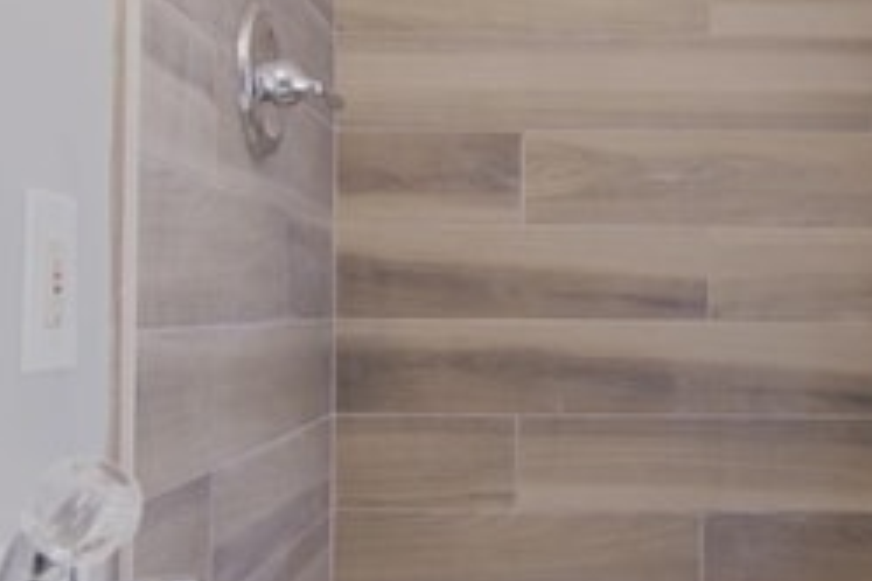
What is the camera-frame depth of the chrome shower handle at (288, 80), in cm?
131.3
